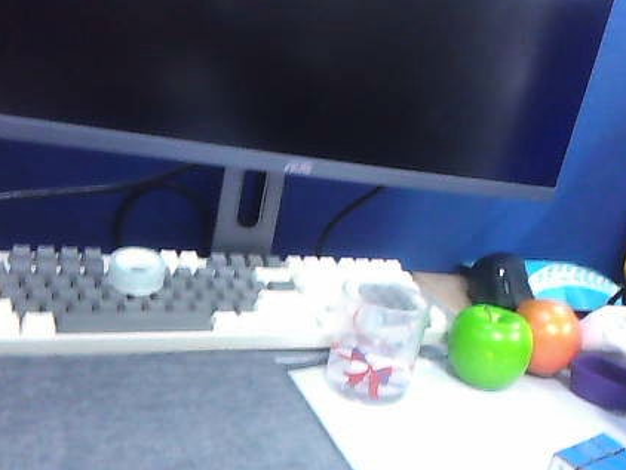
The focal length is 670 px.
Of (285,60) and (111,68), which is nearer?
(111,68)

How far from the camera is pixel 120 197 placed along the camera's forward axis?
27.07 inches

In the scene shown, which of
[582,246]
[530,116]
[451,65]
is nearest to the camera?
[451,65]

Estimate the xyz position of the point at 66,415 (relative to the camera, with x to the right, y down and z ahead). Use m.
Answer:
(-0.154, 0.114, 0.433)

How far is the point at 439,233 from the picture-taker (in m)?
0.843

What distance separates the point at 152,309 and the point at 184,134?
0.146m

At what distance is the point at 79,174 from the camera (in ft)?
2.183

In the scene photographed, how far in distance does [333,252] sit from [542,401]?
0.295 m

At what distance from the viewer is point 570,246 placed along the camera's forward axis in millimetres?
928

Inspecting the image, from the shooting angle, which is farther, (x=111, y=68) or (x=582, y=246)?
(x=582, y=246)

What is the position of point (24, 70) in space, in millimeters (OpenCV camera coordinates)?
(-203, -116, 501)

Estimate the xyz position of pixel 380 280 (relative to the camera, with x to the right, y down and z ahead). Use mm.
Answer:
(71, 49, 707)

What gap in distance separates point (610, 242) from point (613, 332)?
348mm

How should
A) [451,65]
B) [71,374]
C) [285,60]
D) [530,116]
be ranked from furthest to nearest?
[530,116] > [451,65] > [285,60] > [71,374]

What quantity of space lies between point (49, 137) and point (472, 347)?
1.300ft

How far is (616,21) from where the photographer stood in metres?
0.821

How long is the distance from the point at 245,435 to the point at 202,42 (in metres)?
0.298

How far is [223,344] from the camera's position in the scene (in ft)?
1.867

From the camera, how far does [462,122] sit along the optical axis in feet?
2.114

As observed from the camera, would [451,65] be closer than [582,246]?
Yes

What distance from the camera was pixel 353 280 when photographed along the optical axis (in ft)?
2.291

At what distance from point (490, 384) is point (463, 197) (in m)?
0.290

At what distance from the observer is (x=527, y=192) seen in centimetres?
70.2
